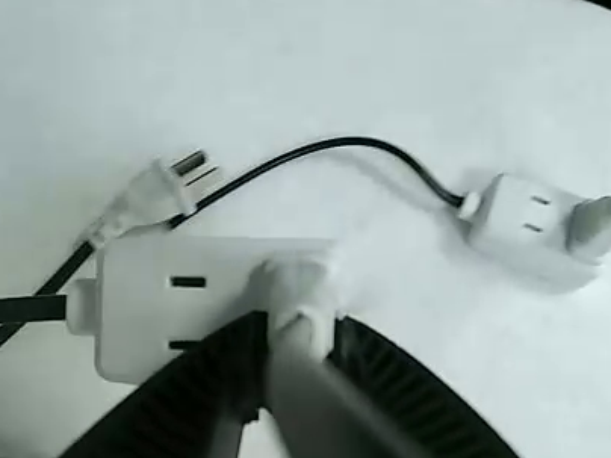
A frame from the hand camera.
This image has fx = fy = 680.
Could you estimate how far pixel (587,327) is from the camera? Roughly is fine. roughly 10 inches
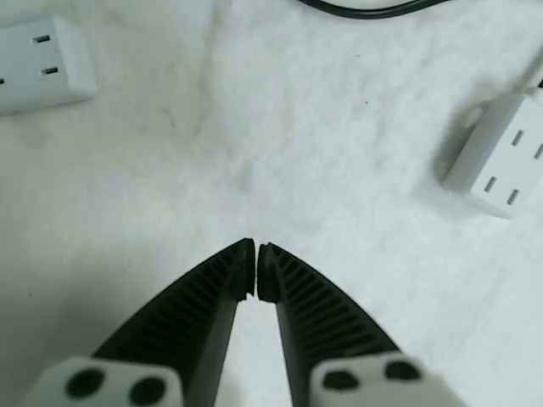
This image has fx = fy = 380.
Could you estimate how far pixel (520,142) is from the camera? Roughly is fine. roughly 6 inches
